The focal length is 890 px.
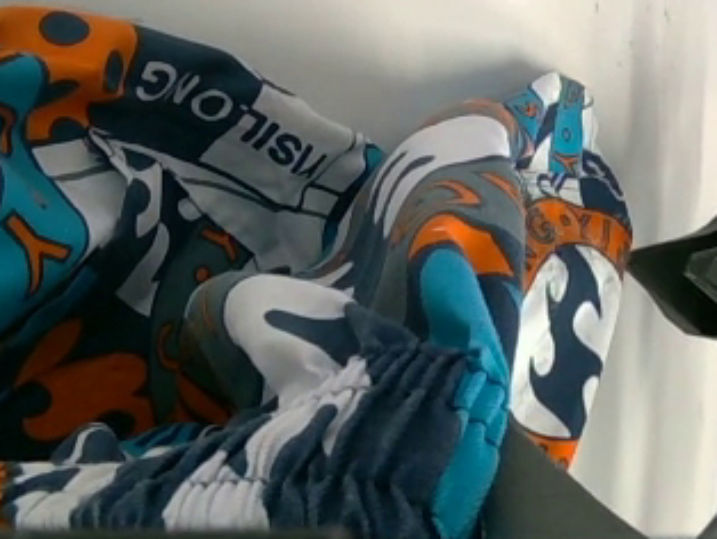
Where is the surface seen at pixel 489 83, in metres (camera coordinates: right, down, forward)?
(0.067, -0.094, 0.460)

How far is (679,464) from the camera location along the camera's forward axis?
77.3 cm

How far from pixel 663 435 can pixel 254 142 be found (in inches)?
21.44

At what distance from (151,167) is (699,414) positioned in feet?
2.16

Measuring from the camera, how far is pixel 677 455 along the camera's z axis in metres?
0.77

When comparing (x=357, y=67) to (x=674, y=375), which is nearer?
(x=357, y=67)

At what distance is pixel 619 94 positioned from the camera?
0.58 metres

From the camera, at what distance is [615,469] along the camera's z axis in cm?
65.5

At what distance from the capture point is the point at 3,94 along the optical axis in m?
0.24

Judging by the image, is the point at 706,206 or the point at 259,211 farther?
the point at 706,206

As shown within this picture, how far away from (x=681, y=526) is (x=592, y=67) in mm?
460

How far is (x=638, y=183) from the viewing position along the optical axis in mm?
622

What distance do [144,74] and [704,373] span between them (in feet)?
2.18

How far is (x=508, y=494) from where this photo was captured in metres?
0.09

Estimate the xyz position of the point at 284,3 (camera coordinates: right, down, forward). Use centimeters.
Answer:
(-2.7, -9.9, 34.4)

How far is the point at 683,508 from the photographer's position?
794mm

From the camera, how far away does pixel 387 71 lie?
396 mm

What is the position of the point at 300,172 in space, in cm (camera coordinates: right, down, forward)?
(-1.9, -3.3, 31.8)

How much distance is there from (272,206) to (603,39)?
32.7cm

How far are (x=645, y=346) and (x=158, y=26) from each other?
19.14 inches
